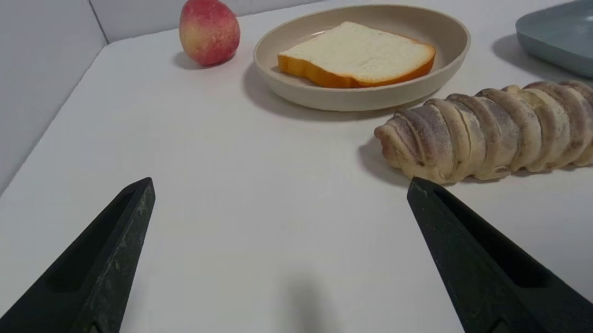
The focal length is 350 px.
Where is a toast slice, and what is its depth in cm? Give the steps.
Position in the image: (356, 57)
Endpoints: (278, 54), (434, 54)
Size in the image = 434 - 278 = 156 px
True size ≈ 15.3 cm
Distance from the camera = focal length × true size / size in the image = 350 × 15.3 / 156 = 34.3 cm
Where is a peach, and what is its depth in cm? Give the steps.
Position in the image: (208, 27)
Endpoints: (179, 33), (239, 33)
Size in the image = 239 - 179 = 60 px
True size ≈ 7.3 cm
Distance from the camera = focal length × true size / size in the image = 350 × 7.3 / 60 = 42.6 cm
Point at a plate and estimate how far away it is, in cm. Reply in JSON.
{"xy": [423, 25], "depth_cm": 38.3}
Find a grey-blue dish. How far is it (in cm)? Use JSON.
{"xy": [555, 30], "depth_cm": 34.7}
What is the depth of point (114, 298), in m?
0.085
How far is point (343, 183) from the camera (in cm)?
25.5
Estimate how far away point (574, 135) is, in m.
0.212
